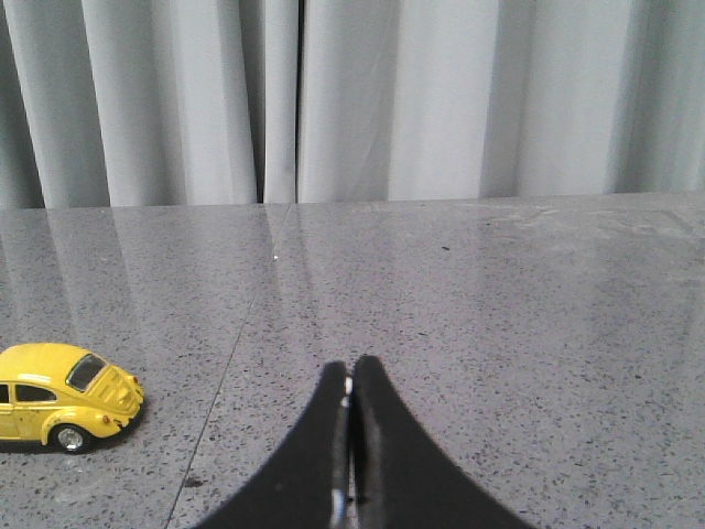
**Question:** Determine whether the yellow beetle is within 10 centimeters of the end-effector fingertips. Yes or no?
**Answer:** no

